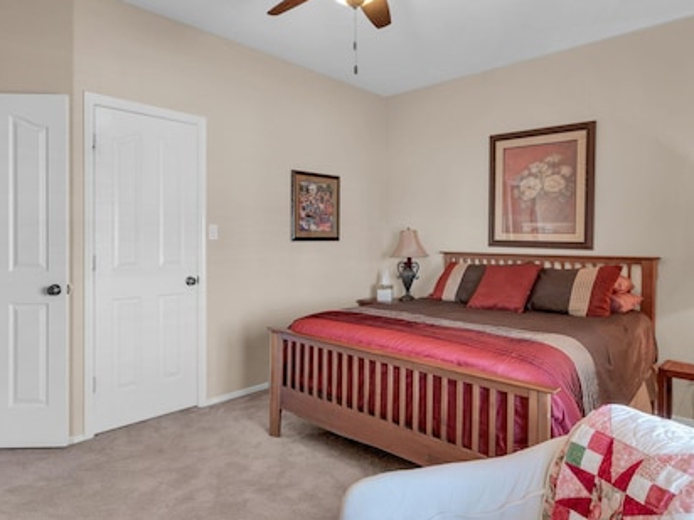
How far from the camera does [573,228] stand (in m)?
3.83

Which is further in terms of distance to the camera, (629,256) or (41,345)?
(629,256)

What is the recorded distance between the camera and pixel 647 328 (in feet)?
11.0

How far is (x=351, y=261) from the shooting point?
4738 mm

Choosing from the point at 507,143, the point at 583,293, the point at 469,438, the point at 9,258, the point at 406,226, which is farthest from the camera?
the point at 406,226

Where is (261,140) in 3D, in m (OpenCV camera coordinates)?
(-0.67, -0.94, 3.86)

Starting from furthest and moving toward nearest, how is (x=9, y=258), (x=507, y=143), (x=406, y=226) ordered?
(x=406, y=226) → (x=507, y=143) → (x=9, y=258)

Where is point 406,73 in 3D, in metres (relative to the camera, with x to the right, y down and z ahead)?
(0.51, -1.61, 4.28)

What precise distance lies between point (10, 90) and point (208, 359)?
209 cm

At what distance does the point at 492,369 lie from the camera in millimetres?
2212

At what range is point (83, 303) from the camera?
114 inches

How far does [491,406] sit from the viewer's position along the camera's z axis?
7.01 feet

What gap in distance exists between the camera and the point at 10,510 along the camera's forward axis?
2.15m

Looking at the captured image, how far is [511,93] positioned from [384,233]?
1721 millimetres

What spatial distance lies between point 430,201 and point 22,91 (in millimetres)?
3283

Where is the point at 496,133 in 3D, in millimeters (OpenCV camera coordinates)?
(1227, -1053, 4197)

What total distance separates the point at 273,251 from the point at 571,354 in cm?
234

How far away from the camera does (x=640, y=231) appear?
11.6 feet

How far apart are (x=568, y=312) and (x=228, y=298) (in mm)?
2320

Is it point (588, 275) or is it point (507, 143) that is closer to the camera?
point (588, 275)

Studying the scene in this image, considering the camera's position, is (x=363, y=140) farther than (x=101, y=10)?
Yes

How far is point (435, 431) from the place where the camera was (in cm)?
237

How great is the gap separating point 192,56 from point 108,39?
1.95 feet
